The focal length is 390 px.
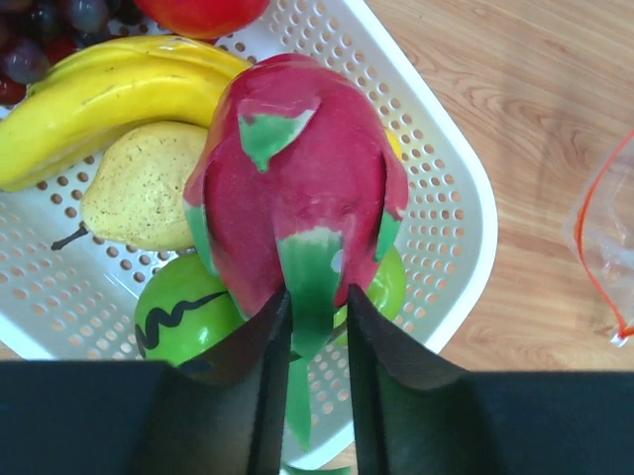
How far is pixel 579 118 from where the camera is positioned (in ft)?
1.15

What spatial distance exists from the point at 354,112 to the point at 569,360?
34.9 cm

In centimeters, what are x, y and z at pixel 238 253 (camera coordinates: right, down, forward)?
(-3.0, 0.5, 13.4)

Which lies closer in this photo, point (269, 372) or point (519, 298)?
point (269, 372)

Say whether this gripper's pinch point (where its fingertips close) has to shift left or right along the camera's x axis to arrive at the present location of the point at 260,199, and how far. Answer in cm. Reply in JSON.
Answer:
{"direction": "left", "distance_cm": 2.0}

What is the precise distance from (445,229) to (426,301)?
4.9 centimetres

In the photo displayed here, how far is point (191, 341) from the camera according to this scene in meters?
0.19

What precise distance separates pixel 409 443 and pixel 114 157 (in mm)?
202

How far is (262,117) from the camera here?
0.12 m

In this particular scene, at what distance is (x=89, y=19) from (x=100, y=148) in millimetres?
73

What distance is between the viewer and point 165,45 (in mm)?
200

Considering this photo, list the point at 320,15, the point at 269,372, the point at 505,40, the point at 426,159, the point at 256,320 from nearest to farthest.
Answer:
the point at 269,372 → the point at 256,320 → the point at 320,15 → the point at 426,159 → the point at 505,40

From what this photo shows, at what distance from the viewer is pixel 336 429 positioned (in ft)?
0.70

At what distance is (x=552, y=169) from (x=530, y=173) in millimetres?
24

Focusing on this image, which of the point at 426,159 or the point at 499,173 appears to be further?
the point at 499,173

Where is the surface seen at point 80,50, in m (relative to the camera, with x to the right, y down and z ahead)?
(-0.124, -0.097, 0.195)

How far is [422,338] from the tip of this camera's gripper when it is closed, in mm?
104

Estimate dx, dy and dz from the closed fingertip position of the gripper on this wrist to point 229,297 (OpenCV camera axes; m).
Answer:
(-0.048, 0.009, 0.051)

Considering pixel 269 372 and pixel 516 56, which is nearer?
pixel 269 372

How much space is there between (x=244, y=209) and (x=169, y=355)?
106mm

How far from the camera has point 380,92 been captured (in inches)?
9.10

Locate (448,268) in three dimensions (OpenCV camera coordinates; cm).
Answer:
(7.9, 1.8, 24.5)

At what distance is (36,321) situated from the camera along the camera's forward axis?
0.605 ft

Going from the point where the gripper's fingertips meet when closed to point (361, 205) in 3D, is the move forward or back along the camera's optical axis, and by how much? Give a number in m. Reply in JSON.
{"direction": "back", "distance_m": 0.025}

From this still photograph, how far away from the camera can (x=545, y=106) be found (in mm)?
340

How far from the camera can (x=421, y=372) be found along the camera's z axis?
0.07 metres

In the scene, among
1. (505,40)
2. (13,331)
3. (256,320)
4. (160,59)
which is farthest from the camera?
(505,40)
